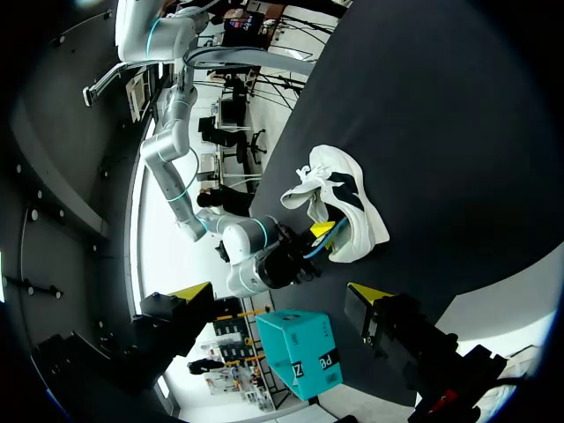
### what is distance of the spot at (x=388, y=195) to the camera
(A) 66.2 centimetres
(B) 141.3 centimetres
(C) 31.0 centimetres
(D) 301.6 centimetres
(C) 31.0 centimetres

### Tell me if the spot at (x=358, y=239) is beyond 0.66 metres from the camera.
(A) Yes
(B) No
(B) No

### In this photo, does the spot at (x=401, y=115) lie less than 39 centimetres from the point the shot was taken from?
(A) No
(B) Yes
(B) Yes

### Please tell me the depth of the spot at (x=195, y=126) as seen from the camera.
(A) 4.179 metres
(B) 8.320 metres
(A) 4.179 metres

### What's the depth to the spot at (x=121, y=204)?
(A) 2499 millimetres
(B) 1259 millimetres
(A) 2499 millimetres

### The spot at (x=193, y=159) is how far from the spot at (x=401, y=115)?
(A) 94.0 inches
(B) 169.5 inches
(B) 169.5 inches

